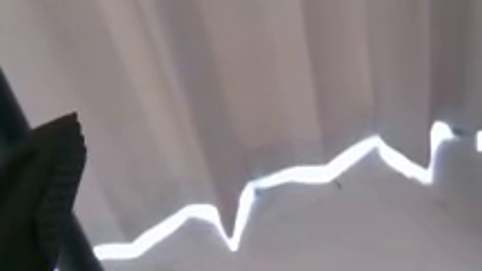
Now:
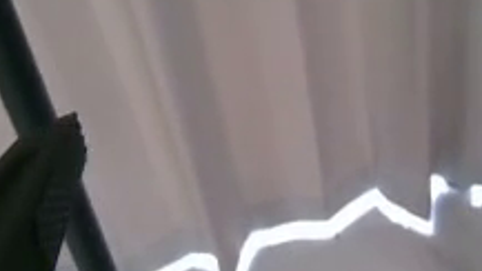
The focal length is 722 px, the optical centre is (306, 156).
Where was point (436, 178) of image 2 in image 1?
[438, 125]
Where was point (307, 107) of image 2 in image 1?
[307, 55]
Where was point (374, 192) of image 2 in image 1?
[373, 137]
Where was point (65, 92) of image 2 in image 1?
[50, 46]
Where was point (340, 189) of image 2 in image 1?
[339, 133]
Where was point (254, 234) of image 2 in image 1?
[252, 181]
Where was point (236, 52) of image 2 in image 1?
out of view
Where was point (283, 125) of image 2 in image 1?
[281, 74]
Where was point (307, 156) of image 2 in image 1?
[307, 105]
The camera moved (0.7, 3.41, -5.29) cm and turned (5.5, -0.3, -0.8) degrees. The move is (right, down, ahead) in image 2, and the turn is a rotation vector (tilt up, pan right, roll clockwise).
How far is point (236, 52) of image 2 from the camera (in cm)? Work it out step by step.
In image 1: out of view, so can't triangulate
Depth ~ 119.0 cm
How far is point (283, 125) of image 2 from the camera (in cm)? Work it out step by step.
In image 1: (281, 74)
Lens distortion: small
With the camera's turn undone = (281, 74) rotated by (-5.5, 0.3, 0.8) degrees = (286, 143)
Shift in y = 143 - 125 = 18 px
Pixels from centre = 143 - 156 = -13 px
Depth = (focal length * move down - pixels from centre * move ahead) / shift = (722 * 3.41 - (-13) * (-5.29)) / 18 = (2462.02 - 68.77) / 18 = 2393.25 / 18 = 133.0 cm
